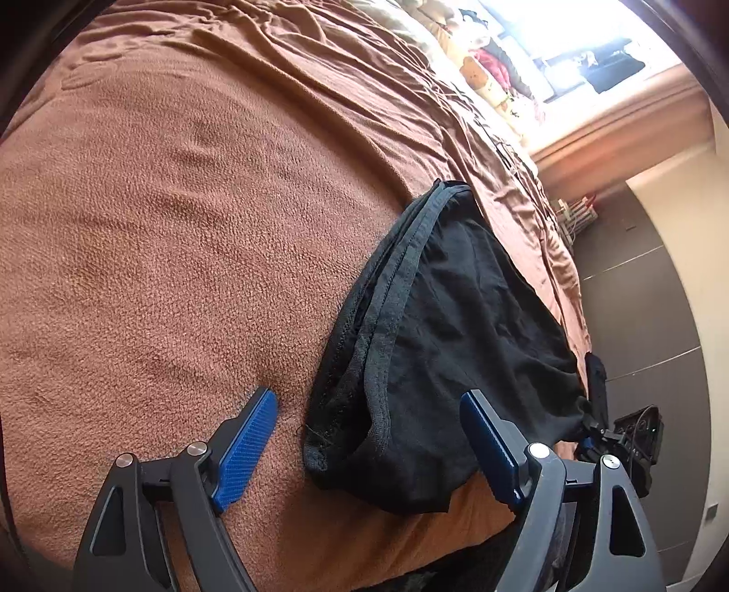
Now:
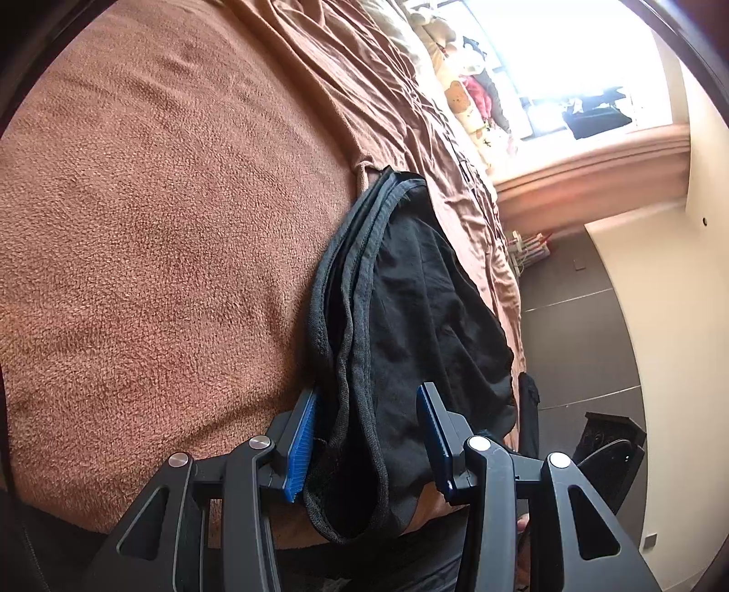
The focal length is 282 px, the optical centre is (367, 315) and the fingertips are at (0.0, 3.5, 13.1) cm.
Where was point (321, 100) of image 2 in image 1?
[359, 142]
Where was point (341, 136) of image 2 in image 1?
[389, 178]
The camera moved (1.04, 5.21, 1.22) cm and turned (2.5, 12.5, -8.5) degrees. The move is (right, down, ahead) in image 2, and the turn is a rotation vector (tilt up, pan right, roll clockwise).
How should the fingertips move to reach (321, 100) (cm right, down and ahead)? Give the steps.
In image 1: (359, 142)
Lens distortion: too large to triangulate
Depth by eye ≈ 18.8 cm
Right of the camera ≈ -3.9 cm
Down from the camera ≈ -18.5 cm
Offset = (right, down, depth) − fingertips = (-3.9, -18.5, 18.8) − (0.0, 3.5, 13.1) = (-3.9, -22.0, 5.7) cm
Between the fingers? no
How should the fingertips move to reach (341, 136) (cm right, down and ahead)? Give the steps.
In image 1: (389, 178)
Lens distortion: too large to triangulate
Depth by eye ≈ 20.3 cm
Right of the camera ≈ -2.1 cm
Down from the camera ≈ -15.2 cm
Offset = (right, down, depth) − fingertips = (-2.1, -15.2, 20.3) − (0.0, 3.5, 13.1) = (-2.1, -18.7, 7.2) cm
Between the fingers? no
